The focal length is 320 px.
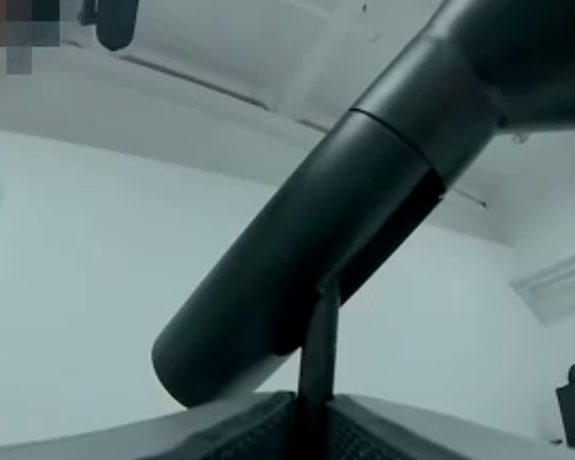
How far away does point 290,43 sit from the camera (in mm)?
2311

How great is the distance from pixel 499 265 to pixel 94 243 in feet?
11.318

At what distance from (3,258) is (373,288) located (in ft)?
6.749

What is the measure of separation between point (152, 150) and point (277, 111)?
1.136m

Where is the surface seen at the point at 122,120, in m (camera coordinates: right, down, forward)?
(-1.133, -0.756, 2.031)

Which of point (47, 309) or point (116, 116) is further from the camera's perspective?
point (116, 116)

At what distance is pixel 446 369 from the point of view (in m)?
1.963

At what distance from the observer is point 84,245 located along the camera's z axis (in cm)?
140.2

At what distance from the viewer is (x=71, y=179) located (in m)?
1.526

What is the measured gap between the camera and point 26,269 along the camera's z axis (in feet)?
4.030

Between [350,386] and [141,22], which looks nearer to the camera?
[350,386]

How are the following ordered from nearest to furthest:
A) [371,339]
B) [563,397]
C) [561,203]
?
[563,397] < [371,339] < [561,203]

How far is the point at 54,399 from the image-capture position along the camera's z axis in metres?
1.038

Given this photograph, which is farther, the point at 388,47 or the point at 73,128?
the point at 388,47

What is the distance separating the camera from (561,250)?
2.685m

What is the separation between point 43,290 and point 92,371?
421 mm

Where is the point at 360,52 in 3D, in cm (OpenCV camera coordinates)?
(56.2, -139.4, 230.2)

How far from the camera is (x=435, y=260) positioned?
2.474 meters

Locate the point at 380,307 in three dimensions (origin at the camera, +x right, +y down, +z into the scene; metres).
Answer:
(0.596, 0.501, 1.986)

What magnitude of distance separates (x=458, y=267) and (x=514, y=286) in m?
0.934

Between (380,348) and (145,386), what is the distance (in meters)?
1.314

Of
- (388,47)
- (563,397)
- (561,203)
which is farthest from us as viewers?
(561,203)

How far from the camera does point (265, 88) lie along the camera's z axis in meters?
2.699
